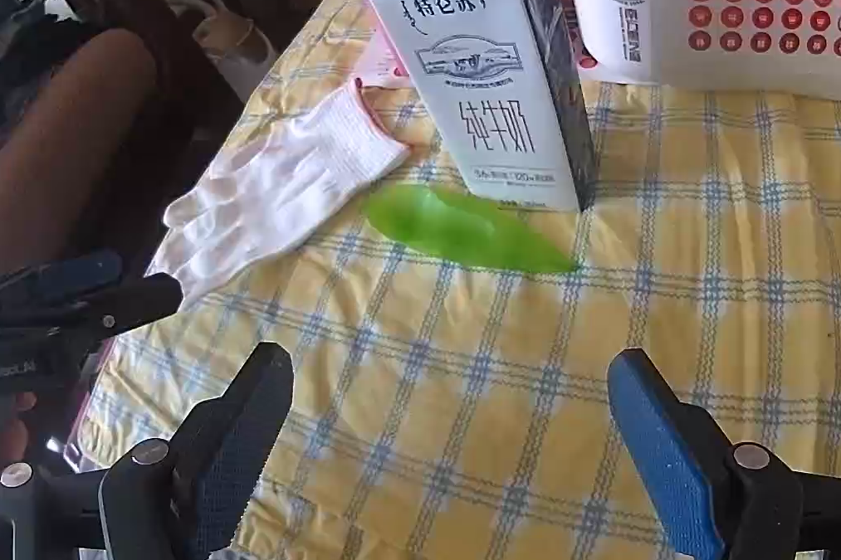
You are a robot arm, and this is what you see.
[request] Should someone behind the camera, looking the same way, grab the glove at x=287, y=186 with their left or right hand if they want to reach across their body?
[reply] Right.
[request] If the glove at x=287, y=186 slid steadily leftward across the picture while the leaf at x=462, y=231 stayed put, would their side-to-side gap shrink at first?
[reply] No.
